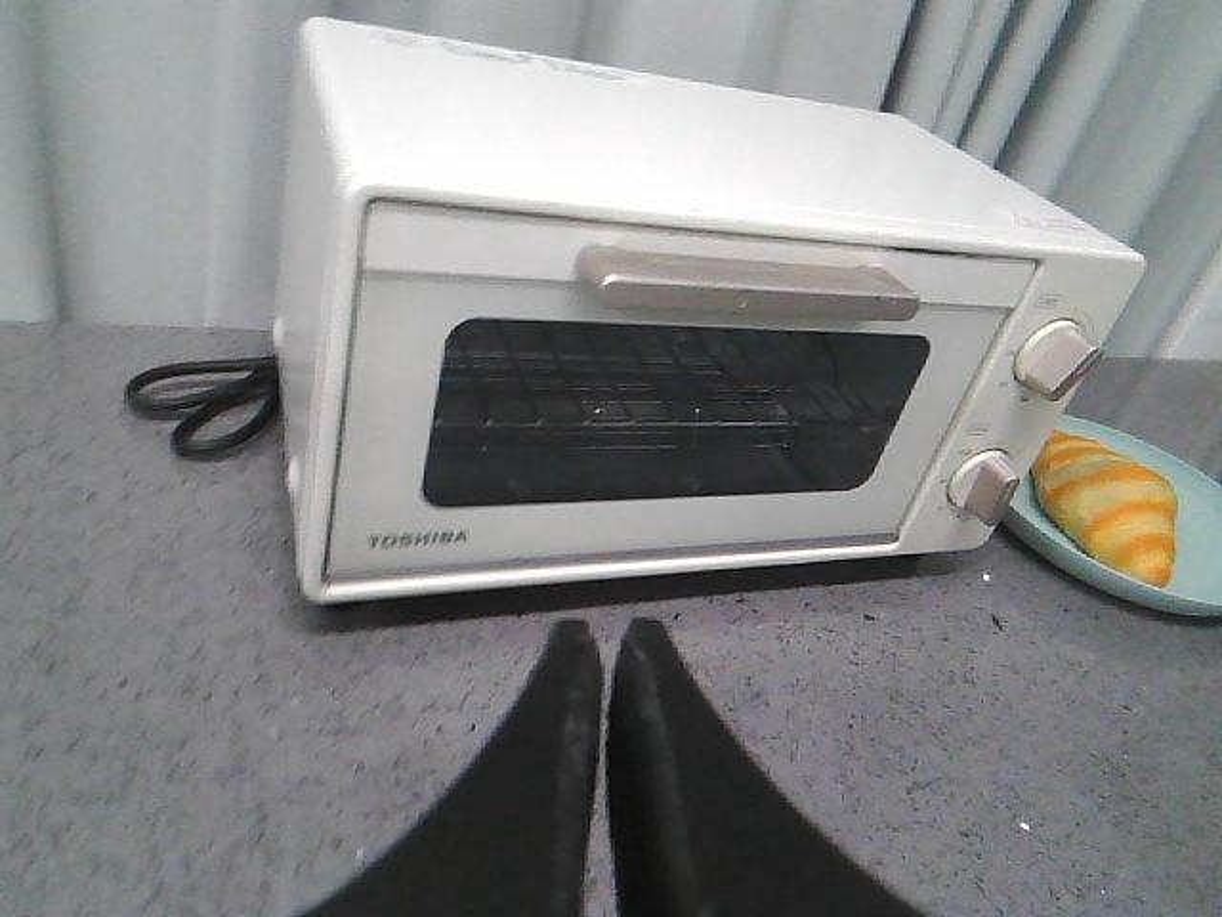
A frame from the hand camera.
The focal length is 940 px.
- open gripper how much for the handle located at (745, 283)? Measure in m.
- 0.02 m.
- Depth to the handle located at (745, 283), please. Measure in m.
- 0.34 m.
